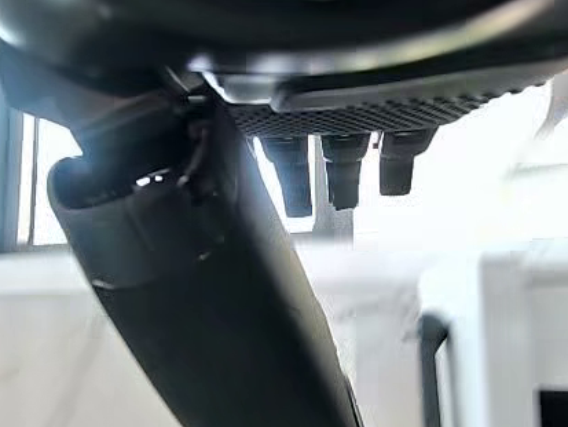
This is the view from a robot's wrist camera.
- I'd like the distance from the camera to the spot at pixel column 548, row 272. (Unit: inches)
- 13.5 inches.
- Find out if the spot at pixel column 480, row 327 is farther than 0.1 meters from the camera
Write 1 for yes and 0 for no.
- 1
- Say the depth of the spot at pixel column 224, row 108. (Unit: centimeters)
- 6.0 centimeters.
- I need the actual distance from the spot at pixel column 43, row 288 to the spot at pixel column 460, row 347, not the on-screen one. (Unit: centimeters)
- 83.3 centimeters.
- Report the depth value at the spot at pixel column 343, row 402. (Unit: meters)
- 0.075 meters.
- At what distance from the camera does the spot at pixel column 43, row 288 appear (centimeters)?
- 88.4 centimeters.
